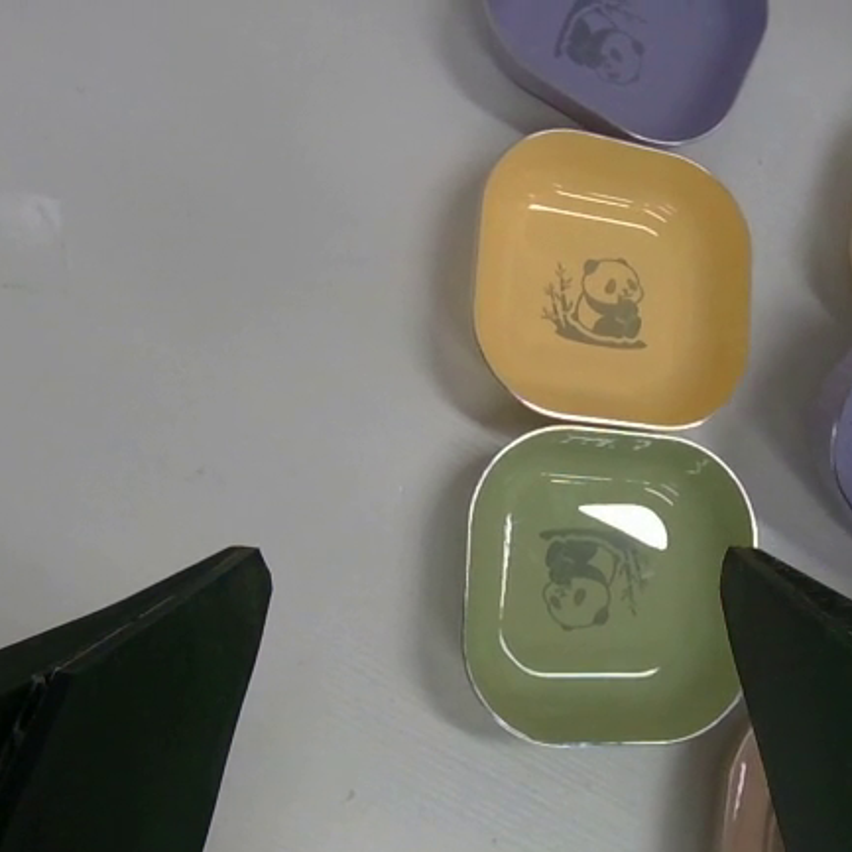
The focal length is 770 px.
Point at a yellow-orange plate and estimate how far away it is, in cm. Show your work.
Pixel: (614, 258)
Edge pixels: (478, 267), (749, 292)
Size in pixels = sqrt((749 - 478)^2 + (292 - 267)^2) = 272 px
True size: about 13.9 cm
Distance from the camera = focal length * true size / size in pixels = 770 * 13.9 / 272 = 39.3 cm
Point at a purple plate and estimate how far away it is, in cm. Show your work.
Pixel: (640, 67)
Edge pixels: (510, 71), (746, 71)
Size in pixels = 746 - 510 = 236 px
True size: about 12.8 cm
Distance from the camera = focal length * true size / size in pixels = 770 * 12.8 / 236 = 41.8 cm
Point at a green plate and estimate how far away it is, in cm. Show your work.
Pixel: (597, 642)
Edge pixels: (600, 742), (619, 433)
Size in pixels = sqrt((619 - 600)^2 + (742 - 433)^2) = 310 px
True size: about 14.5 cm
Distance from the camera = focal length * true size / size in pixels = 770 * 14.5 / 310 = 36.0 cm
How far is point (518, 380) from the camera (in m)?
0.377
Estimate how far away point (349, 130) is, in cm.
37.4
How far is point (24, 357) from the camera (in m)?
0.325
